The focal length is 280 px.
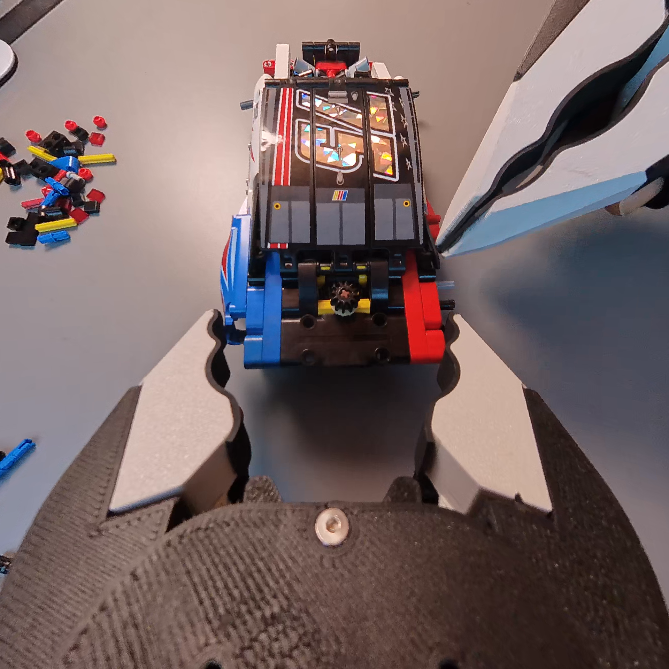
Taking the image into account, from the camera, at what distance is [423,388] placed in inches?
6.55

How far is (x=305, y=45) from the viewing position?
19.5 cm

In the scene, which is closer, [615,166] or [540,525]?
[540,525]

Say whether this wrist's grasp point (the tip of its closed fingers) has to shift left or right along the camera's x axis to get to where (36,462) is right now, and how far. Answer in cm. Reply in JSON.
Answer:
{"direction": "left", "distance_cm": 15.7}

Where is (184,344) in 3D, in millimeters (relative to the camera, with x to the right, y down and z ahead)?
(-55, 3, 102)

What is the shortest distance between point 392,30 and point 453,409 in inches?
13.56

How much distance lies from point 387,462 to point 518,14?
41.6cm

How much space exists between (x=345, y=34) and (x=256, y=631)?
374mm

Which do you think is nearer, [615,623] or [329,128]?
[615,623]

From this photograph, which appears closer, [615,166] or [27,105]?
[615,166]

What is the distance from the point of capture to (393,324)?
0.126 metres

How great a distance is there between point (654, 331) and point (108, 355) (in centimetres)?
34.0

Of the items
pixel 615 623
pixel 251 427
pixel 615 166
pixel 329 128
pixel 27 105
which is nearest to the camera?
pixel 615 623

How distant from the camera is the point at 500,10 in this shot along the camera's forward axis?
266 mm

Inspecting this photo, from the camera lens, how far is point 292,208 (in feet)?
0.400

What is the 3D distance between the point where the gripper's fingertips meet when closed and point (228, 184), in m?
0.131

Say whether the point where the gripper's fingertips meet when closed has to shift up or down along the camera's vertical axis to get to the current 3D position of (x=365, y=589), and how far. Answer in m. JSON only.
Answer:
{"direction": "down", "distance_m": 0.053}

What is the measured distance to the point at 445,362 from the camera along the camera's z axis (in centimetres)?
10.1

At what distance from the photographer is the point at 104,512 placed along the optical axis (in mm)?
55

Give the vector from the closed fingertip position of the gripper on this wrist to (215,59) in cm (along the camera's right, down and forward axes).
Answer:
(-10.0, -21.7, 8.4)

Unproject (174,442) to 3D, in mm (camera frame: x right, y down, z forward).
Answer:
(-39, 26, 69)

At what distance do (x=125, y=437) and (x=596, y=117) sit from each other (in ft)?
0.669

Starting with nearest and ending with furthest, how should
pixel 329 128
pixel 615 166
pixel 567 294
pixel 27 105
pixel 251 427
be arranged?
pixel 615 166 < pixel 329 128 < pixel 251 427 < pixel 567 294 < pixel 27 105

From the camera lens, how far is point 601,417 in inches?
6.47

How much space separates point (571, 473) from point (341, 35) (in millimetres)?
354

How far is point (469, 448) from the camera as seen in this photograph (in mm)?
68

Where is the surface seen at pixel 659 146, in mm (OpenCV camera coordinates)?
(102, -59, 88)
